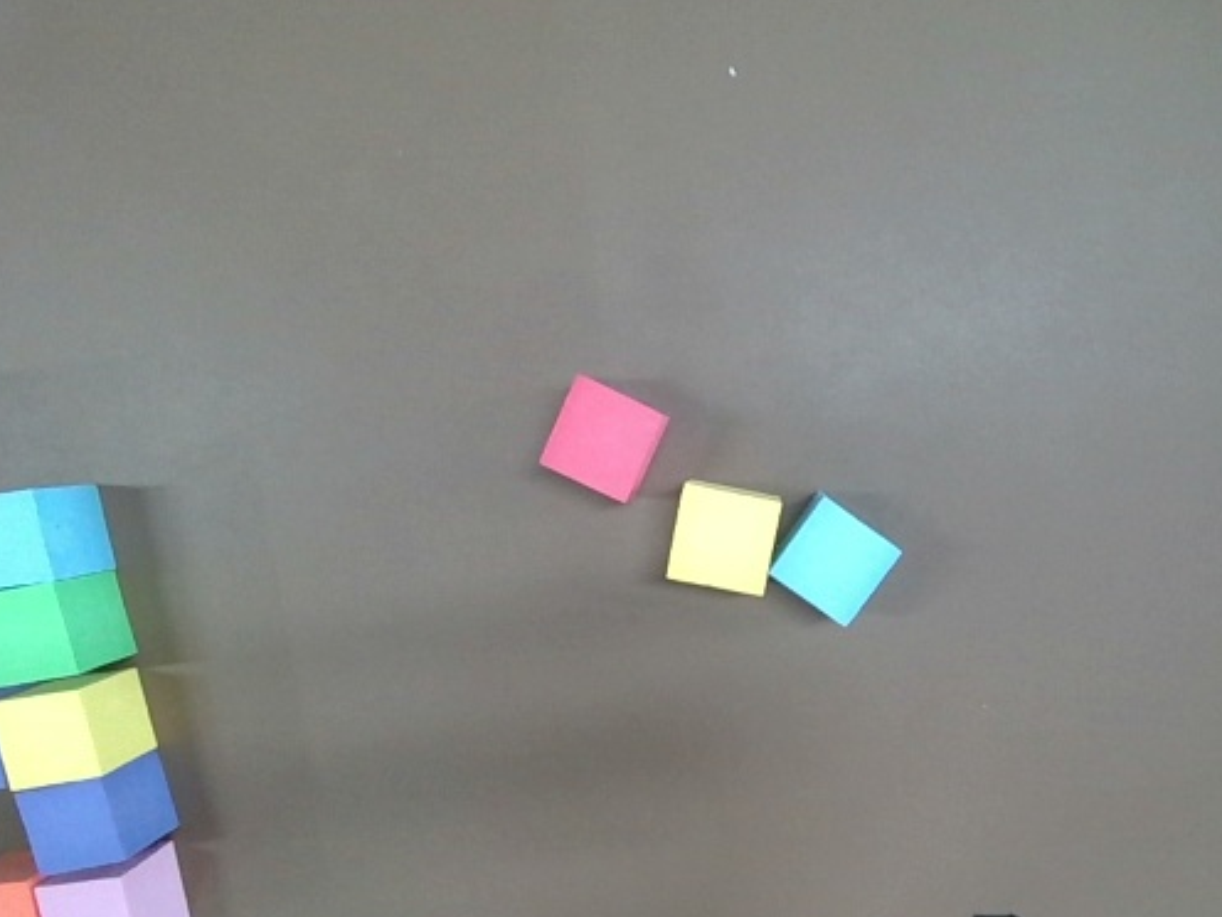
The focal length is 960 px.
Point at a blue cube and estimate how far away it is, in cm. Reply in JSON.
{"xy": [833, 560], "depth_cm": 59.4}
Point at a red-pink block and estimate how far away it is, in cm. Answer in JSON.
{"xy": [604, 437], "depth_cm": 58.2}
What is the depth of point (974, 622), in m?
0.654
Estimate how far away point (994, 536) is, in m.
0.644
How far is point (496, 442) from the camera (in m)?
0.640
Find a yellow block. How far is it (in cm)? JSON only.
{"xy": [72, 730], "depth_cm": 61.4}
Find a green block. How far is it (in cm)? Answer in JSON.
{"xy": [67, 627], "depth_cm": 60.7}
